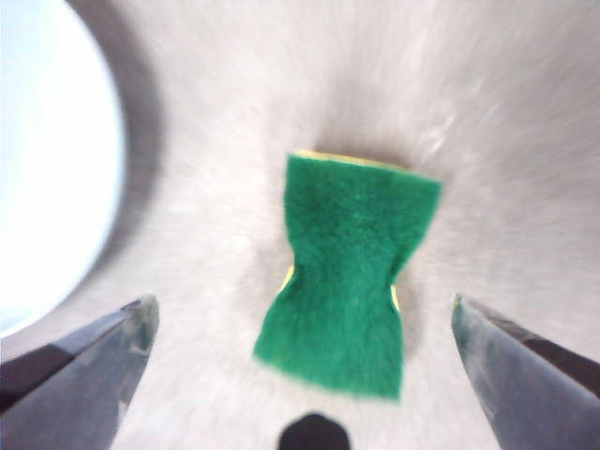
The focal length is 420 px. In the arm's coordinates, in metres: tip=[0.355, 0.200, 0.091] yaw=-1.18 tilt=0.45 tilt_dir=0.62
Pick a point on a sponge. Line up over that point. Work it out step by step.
Sponge: pixel (359, 215)
Going straight down, the gripper lands at: (317, 291)
Error right in the picture ≈ 0.018 m
Error up in the picture ≈ 0.033 m
Picture right, in the arm's axes = (cos(yaw), sin(yaw)) = (cos(-1.18), sin(-1.18)) = (0.381, -0.925)
Picture up, in the arm's axes = (-sin(yaw), cos(yaw)) = (0.925, 0.381)
Move = error right * picture right + error up * picture up = 0.018 * (0.381, -0.925) + 0.033 * (0.925, 0.381) = (0.037, -0.004) m
Target = tip + move = (0.355, 0.200) + (0.037, -0.004) = (0.392, 0.196) m
Length of the move = sqrt(0.037^2 + (-0.004)^2) = 0.037 m
Lined up already (within 0.02 m)? 0.037 >= 0.02, so no
